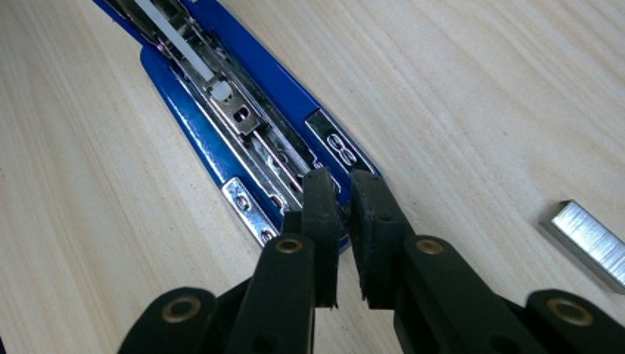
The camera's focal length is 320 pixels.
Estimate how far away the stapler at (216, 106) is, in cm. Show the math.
Physical span ≈ 5.2 cm
Opposite edges: (183, 131), (277, 62)
Apparent span = sqrt((277 - 183)^2 + (131 - 62)^2) = 117 px
Depth = focal length * physical span / apparent span = 320 * 5.2 / 117 = 14.2 cm
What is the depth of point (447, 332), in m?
0.050
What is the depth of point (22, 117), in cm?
16.9
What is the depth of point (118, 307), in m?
0.144
